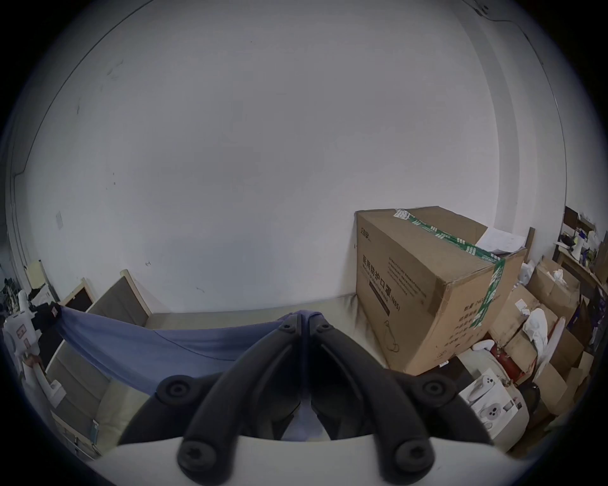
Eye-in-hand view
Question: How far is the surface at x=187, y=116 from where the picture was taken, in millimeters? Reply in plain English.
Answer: From where the picture was taken, the surface at x=187, y=116 is about 580 millimeters away.

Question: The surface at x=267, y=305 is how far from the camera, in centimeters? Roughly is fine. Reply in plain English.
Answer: The distance from the camera to the surface at x=267, y=305 is 102 centimeters.

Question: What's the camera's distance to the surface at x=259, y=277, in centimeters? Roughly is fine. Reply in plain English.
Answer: The camera is separated from the surface at x=259, y=277 by 94 centimeters.

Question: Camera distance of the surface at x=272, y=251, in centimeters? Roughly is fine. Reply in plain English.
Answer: The surface at x=272, y=251 sits 89 centimeters from the camera.

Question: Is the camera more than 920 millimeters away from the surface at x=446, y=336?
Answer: no

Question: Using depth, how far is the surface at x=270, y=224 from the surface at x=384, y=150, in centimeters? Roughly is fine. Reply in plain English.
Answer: The estimated distance from the surface at x=384, y=150 to the surface at x=270, y=224 is 65 centimeters.

